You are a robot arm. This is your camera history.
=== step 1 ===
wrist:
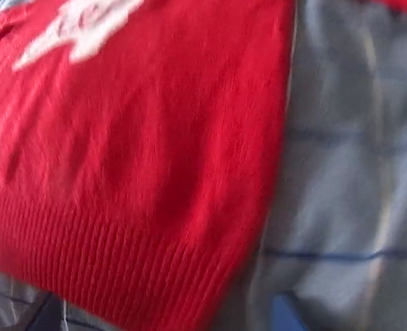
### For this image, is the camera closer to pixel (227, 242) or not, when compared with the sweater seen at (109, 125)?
Yep.

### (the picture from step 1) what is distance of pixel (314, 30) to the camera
Roughly 164 mm.

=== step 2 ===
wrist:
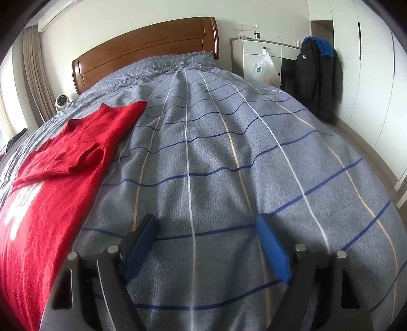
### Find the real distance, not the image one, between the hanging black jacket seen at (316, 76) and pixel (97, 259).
Looks like 1684 mm.

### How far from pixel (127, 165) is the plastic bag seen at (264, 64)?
The distance is about 1472 mm.

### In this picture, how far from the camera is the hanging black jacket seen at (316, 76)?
955 mm.

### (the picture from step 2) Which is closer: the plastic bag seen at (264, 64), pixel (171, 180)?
The closer one is pixel (171, 180).

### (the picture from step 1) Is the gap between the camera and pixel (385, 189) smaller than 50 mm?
Nope.

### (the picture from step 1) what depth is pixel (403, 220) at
98 mm from the camera.

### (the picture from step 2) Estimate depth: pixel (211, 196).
Roughly 110 mm from the viewpoint.

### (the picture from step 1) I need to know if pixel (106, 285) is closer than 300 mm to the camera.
Yep.

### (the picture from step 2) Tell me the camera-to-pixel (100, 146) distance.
I'd estimate 170 mm.

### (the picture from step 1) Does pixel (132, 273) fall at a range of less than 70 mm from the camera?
Nope.

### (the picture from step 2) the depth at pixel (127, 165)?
Approximately 143 mm.

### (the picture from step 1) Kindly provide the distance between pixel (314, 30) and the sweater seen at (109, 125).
approx 128 mm

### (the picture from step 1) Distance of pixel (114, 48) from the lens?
197 mm or so.

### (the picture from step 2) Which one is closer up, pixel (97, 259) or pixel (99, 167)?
Pixel (97, 259), I think.

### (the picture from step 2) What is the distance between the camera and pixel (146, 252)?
Maybe 81 mm.

